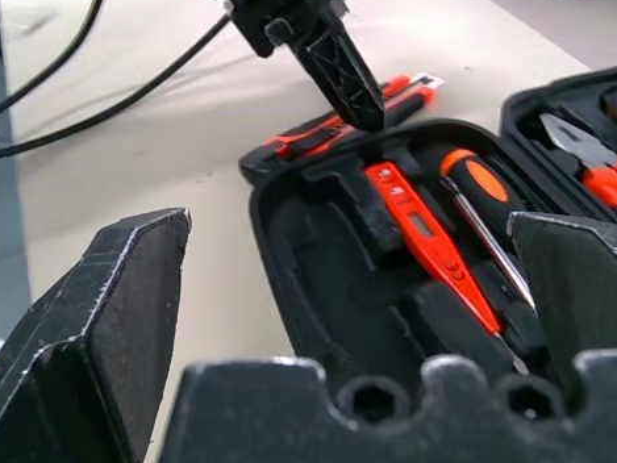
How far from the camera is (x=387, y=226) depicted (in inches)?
9.76

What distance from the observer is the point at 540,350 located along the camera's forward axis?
0.665 feet

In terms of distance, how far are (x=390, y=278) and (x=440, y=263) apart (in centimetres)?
2.5

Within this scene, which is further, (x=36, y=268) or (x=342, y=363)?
(x=36, y=268)

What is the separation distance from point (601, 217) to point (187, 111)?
25.0 cm

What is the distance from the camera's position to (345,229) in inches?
10.30

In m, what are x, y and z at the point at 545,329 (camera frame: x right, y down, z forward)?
(0.042, 0.018, 0.093)

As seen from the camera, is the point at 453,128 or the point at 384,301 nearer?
the point at 384,301

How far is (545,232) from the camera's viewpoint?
0.089 meters

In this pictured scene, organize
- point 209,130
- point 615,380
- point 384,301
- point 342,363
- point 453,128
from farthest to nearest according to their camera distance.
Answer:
point 209,130
point 453,128
point 384,301
point 342,363
point 615,380

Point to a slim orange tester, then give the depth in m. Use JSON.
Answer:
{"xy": [421, 245], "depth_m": 0.237}

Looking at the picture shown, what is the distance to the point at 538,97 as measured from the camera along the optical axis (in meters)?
0.301

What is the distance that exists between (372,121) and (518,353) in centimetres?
14.5

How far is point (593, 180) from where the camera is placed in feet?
0.832

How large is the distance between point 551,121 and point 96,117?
0.278 meters

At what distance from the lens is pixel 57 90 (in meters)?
0.362

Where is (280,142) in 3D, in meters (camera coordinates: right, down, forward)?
(-0.015, -0.051, 0.297)

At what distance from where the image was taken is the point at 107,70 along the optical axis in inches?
14.82
